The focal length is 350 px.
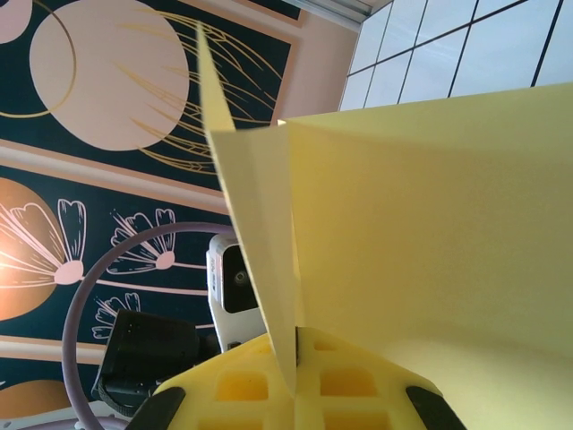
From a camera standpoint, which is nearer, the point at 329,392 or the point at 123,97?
the point at 329,392

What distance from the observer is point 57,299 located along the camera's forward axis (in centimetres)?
65.3

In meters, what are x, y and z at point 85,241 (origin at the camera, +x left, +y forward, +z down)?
(0.370, 0.647, 0.042)

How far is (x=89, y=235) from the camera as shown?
646mm

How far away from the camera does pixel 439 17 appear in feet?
1.396

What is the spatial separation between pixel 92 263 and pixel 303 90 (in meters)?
0.518

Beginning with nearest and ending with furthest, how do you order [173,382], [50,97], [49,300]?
[173,382] → [50,97] → [49,300]

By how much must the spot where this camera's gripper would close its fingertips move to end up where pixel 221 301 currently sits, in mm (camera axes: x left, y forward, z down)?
(39, 110, 13)

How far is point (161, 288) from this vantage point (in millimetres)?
693

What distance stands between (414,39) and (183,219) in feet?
1.609

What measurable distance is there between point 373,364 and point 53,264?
724 millimetres

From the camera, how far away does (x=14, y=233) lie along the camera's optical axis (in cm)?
61.6

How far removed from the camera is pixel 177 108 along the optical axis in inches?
25.34

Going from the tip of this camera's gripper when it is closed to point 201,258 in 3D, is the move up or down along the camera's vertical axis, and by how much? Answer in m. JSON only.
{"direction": "down", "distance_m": 0.044}

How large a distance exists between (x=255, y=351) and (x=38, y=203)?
0.693 metres

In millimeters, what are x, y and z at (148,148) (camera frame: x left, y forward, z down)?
(252, 644, -129)

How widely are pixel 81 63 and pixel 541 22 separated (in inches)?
25.35

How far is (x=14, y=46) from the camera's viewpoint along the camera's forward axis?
0.567m

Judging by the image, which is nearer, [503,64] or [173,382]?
[173,382]

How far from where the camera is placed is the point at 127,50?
0.606 metres

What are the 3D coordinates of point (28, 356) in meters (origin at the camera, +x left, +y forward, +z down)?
(0.485, 0.658, 0.258)

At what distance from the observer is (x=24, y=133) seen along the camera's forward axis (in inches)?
23.30

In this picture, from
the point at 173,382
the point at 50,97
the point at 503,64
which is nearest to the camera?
the point at 173,382

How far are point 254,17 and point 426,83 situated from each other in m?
0.377

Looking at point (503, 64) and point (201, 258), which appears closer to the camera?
point (503, 64)

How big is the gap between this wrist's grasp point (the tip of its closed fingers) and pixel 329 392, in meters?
0.024

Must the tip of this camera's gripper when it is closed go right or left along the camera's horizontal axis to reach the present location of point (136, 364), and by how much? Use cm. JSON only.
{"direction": "left", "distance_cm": 10.4}
